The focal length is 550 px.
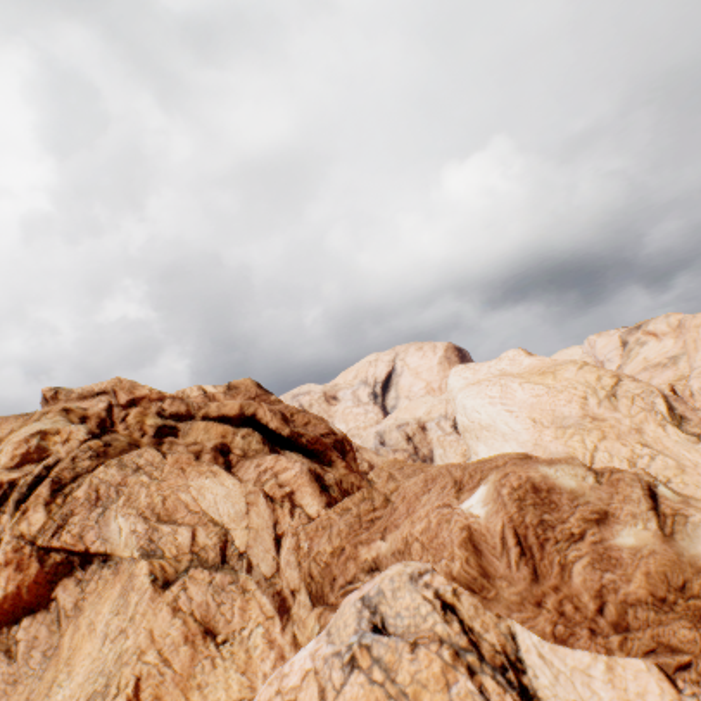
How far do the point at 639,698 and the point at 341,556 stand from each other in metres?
14.2

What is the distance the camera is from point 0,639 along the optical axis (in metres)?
27.2

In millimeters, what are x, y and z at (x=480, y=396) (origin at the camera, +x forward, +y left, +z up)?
(39894, -8972, -3182)

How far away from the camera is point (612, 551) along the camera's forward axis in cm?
2537

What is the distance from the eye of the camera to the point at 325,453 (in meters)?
45.8

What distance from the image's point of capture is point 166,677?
25.4 meters

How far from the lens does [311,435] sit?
45492 millimetres

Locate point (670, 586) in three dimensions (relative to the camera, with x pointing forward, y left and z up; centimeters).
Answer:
(2455, -1309, -969)

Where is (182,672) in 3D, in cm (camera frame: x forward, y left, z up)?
(2575, 781, -1469)

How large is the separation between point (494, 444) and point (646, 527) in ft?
41.5

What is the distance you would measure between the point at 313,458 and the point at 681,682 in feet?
90.0

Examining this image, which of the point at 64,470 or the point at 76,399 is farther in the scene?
the point at 76,399

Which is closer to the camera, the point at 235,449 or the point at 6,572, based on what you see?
the point at 6,572

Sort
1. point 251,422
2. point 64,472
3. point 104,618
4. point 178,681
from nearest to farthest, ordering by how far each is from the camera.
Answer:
1. point 178,681
2. point 104,618
3. point 64,472
4. point 251,422

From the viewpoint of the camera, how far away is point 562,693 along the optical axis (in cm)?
2297

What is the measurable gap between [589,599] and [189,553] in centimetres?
1960

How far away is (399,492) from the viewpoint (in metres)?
33.1

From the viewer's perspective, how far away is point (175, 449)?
126 feet

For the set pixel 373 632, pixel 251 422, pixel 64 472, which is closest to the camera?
pixel 373 632

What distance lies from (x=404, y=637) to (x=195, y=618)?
35.3 ft

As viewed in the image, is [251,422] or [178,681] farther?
[251,422]

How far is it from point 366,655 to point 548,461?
12615mm

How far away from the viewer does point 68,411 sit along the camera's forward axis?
3676 centimetres
